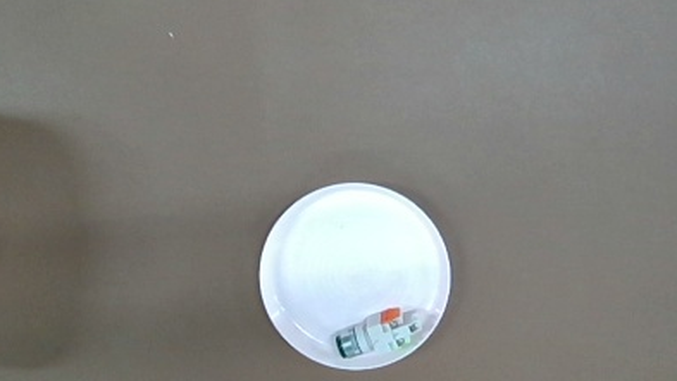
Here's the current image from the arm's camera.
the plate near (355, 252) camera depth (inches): 25.8
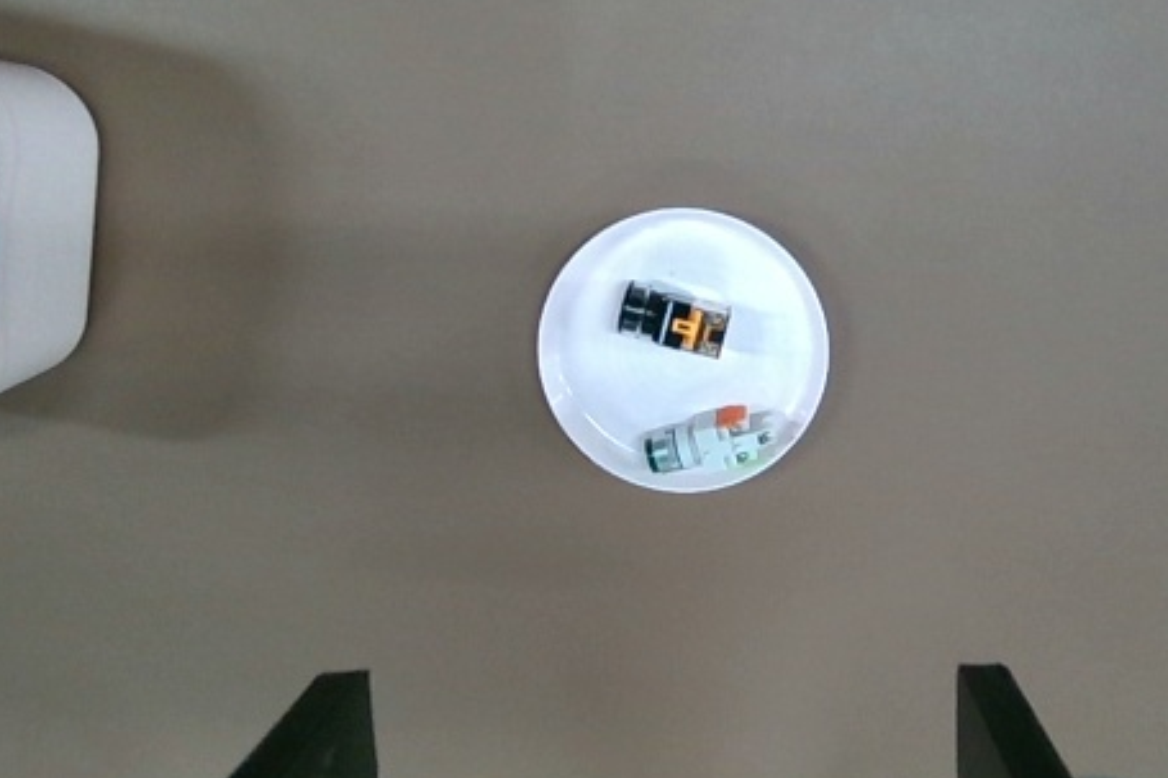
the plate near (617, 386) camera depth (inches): 25.6
